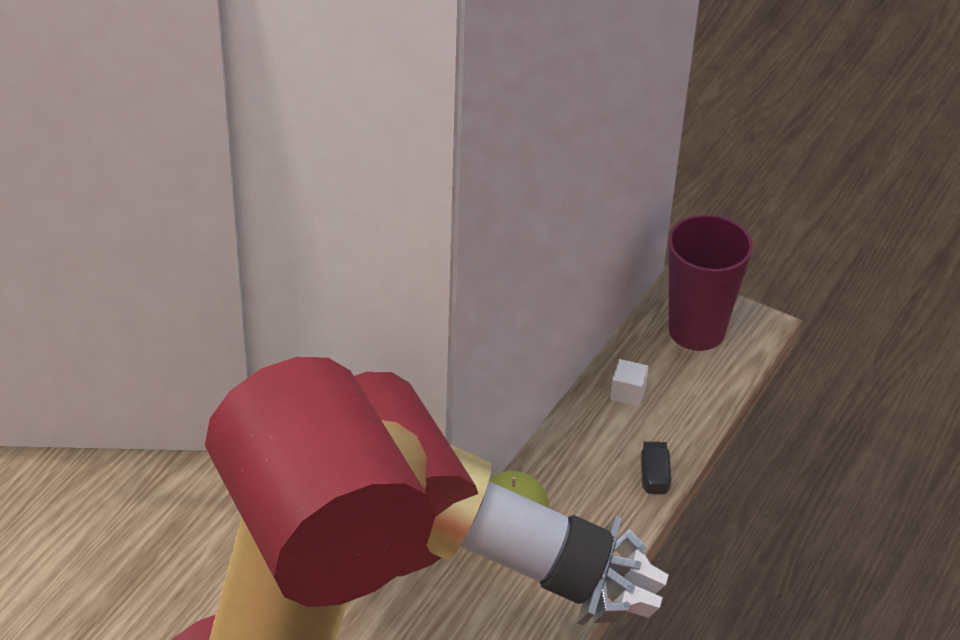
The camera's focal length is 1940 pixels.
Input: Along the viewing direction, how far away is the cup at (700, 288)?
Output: ~1.76 metres.
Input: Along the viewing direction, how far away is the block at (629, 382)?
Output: ~1.76 metres.
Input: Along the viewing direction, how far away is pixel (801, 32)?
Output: ~3.75 metres.
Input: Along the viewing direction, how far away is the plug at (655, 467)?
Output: ~1.70 metres.
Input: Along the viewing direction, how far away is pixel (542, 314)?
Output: ~1.65 metres.
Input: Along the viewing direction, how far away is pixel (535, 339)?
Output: ~1.66 metres.
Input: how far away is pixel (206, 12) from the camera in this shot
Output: ~1.39 metres.
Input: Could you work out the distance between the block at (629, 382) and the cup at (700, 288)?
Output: ~0.11 metres.
